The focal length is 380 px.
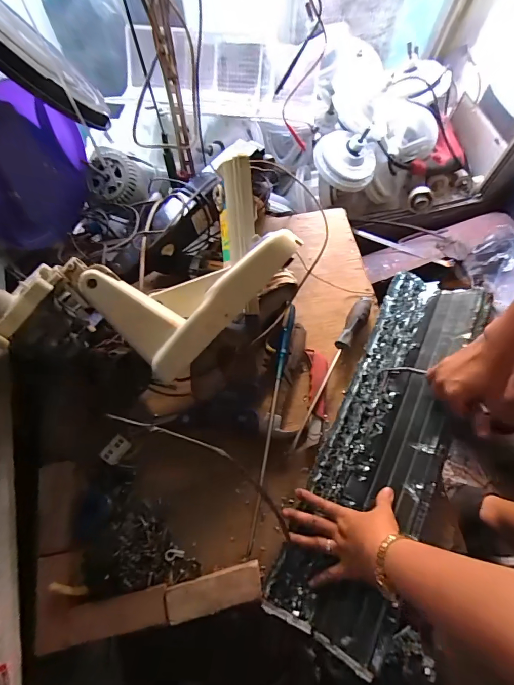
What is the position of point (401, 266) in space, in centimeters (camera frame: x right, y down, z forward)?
(33.7, -17.8, 87.5)

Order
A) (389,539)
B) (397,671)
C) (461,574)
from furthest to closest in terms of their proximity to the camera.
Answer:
(397,671), (389,539), (461,574)

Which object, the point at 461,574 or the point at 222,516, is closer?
the point at 461,574

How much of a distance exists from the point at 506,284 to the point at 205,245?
2.401ft

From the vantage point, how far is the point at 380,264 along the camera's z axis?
88.1 cm

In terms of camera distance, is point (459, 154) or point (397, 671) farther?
point (459, 154)

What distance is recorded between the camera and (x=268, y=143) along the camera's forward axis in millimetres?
841

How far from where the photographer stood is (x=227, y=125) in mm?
768

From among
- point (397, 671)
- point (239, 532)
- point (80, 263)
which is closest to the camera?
point (80, 263)

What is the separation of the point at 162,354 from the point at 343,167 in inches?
24.42

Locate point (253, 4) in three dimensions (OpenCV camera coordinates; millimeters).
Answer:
(-6, -568, 631)

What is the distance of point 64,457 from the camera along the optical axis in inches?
22.42

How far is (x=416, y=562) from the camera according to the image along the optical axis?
349 mm

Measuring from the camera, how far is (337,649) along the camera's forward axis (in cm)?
45.6

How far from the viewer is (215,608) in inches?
18.55

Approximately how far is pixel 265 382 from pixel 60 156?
22.59 inches

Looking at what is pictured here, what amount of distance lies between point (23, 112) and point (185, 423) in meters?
0.576

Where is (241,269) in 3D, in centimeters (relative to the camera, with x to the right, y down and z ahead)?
(-1.9, -9.1, 46.8)

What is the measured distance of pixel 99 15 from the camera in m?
0.770

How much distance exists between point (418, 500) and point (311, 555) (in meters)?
0.164

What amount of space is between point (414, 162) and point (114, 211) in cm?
73.1

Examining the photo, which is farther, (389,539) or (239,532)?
(239,532)

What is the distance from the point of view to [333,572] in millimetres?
480
